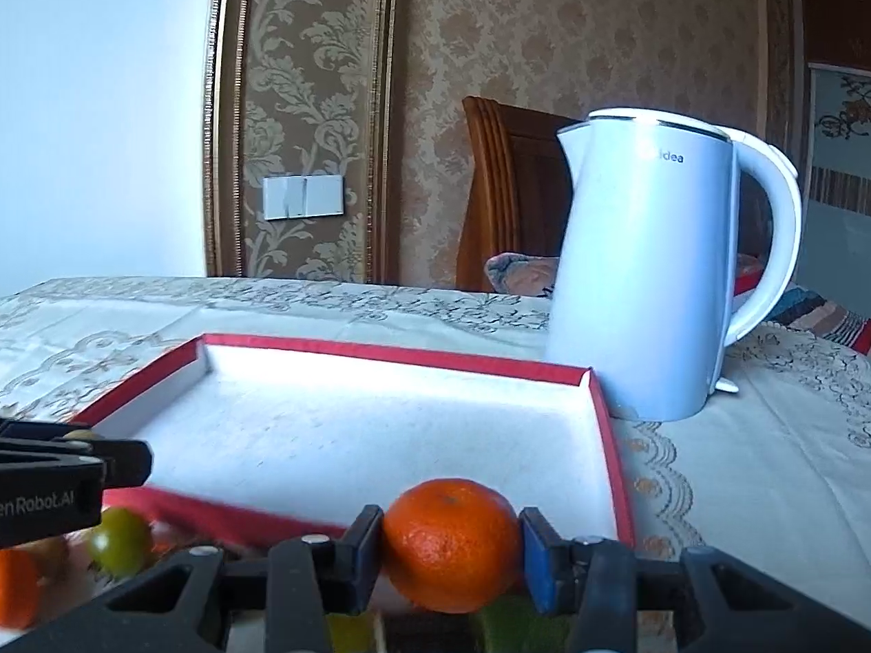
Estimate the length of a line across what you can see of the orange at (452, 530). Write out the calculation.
Actual size ≈ 3.6 cm
Endpoints: (451, 614), (454, 478)
Apparent size = √((454 − 451)² + (614 − 478)²) = 136 px
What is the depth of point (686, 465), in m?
0.313
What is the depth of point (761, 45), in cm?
181.3
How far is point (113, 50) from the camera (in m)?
0.697
